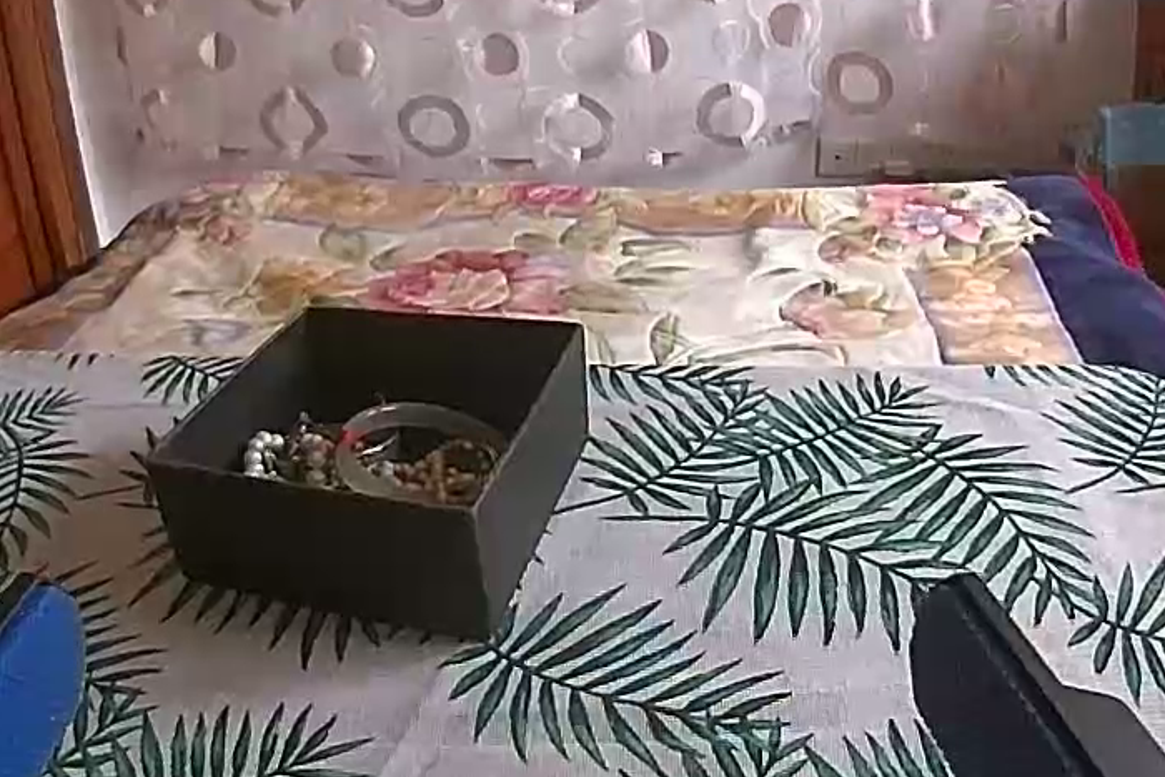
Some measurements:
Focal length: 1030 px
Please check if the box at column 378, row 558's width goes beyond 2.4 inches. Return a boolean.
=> True
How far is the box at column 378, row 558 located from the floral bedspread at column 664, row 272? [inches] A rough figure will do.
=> About 39 inches.
